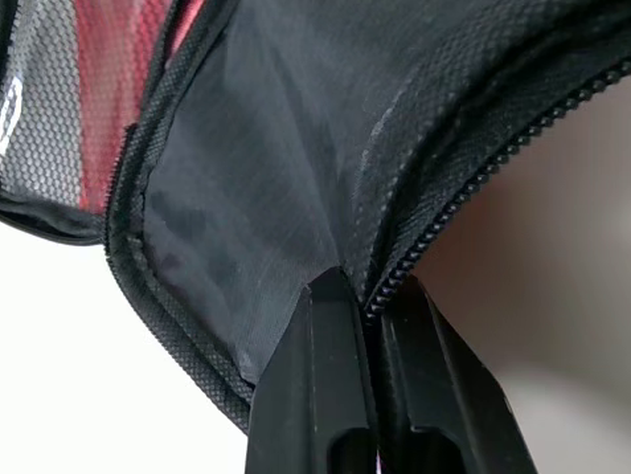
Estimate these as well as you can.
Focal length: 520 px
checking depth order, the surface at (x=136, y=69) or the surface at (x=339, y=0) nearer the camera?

The surface at (x=339, y=0) is nearer.

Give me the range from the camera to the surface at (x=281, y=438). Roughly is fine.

The depth is 0.06 m.

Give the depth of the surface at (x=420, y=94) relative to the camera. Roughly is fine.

About 0.07 m from the camera.

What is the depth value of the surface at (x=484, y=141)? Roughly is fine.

Close to 0.07 m.

